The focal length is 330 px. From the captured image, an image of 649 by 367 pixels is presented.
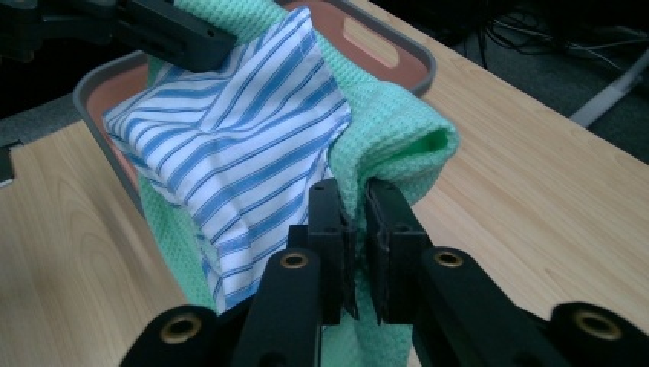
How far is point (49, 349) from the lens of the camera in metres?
0.24

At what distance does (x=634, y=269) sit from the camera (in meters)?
0.28

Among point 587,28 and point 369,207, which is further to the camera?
point 587,28

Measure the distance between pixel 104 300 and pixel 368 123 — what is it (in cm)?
27.2

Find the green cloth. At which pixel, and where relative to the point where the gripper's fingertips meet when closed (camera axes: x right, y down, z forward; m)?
(391, 138), offset (0.011, -0.022, -0.016)

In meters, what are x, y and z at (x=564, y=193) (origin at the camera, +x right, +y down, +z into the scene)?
(0.233, 0.009, 0.319)

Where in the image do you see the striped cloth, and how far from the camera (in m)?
[245, 153], 0.118 m

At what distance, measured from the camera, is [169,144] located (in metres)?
0.12

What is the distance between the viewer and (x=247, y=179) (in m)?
0.11

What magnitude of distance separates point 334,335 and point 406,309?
0.03 meters

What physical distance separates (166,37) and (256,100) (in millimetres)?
46

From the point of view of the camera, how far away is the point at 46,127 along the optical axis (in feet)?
4.24

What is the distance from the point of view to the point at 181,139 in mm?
120

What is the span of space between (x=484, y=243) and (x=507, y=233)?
0.03 m

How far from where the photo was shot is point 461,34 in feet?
4.99

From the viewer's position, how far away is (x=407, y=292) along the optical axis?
0.08m

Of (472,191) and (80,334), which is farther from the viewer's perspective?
(472,191)

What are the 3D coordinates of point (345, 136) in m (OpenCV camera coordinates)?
(0.007, -0.015, 0.107)

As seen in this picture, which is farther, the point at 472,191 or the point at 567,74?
the point at 567,74
